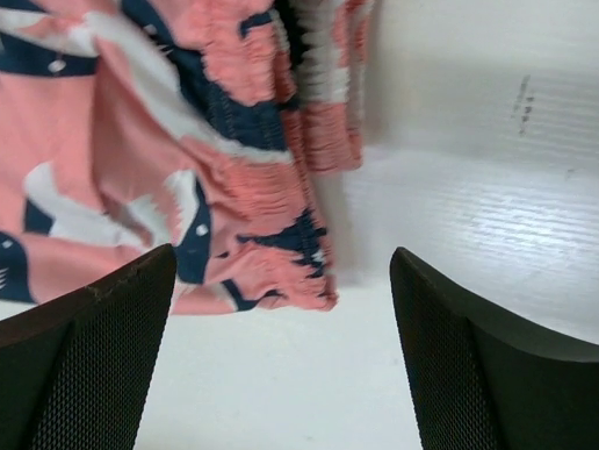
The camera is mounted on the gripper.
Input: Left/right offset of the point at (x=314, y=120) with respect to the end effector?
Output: 1.1 cm to the right to line up with the point at (x=314, y=120).
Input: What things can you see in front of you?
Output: I can see a crumpled pink, navy and white patterned cloth on a white surface, with two dark gripper fingers at the bottom.
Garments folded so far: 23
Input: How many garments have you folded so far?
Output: 23 garments
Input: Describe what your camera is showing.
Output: A piece of pink fabric with navy and white patches lies bunched up on a pale surface, beyond a pair of open black gripper fingers.
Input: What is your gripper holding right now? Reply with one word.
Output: Nothing
